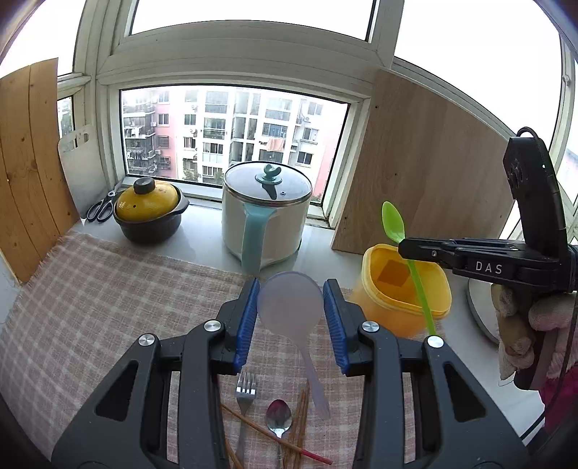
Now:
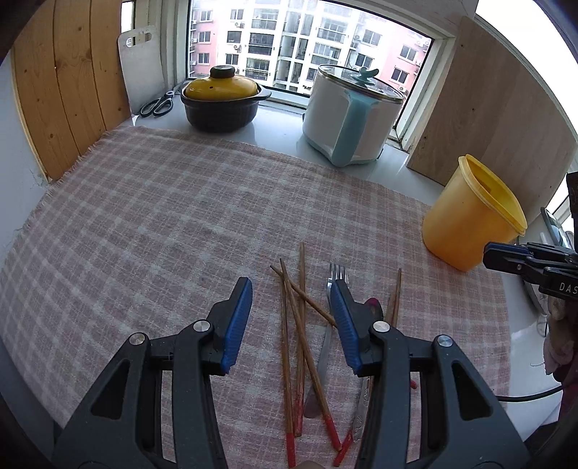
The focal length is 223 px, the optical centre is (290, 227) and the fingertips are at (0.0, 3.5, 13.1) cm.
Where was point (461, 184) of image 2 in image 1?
[360, 287]
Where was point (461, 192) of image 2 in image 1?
[363, 296]
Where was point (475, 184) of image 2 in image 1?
[373, 289]
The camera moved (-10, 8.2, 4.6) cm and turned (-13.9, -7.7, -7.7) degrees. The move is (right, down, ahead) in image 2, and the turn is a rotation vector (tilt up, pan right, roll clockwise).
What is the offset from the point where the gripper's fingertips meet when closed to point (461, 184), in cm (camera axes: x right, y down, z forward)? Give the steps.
Match in image 1: (360, 287)
Lens distortion: too large to triangulate
Depth by eye ~ 22.5 cm
Right of the camera ~ 22.4 cm
Down from the camera ~ -5.7 cm
From the fingertips = (right, down, depth) - fingertips = (22.4, -5.7, 22.5) - (0.0, 3.5, 13.1) = (22.4, -9.2, 9.4) cm
Would closing now pinch that exact spot? no
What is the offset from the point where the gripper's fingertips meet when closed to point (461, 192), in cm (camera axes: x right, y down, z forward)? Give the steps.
Match in image 1: (363, 296)
Lens distortion: too large to triangulate
Depth by eye ~ 22.4 cm
Right of the camera ~ 22.4 cm
Down from the camera ~ -4.6 cm
From the fingertips = (right, down, depth) - fingertips = (22.4, -4.6, 22.4) - (0.0, 3.5, 13.1) = (22.4, -8.1, 9.3) cm
Would closing now pinch that exact spot? no
